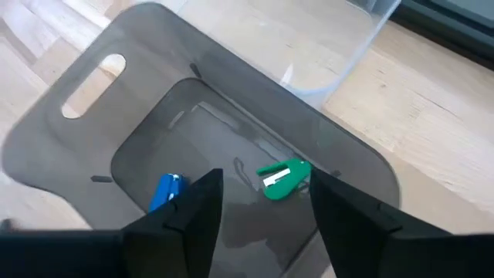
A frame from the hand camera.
Q1. If this photo were mirrored by mistake, on which side of the green stapler at (282, 177) would the blue stapler at (164, 191) appear, right or left?
A1. right

Q2. If the blue stapler at (164, 191) were slid straight up to the top edge of the photo, would it still be in the right half?
A2. no

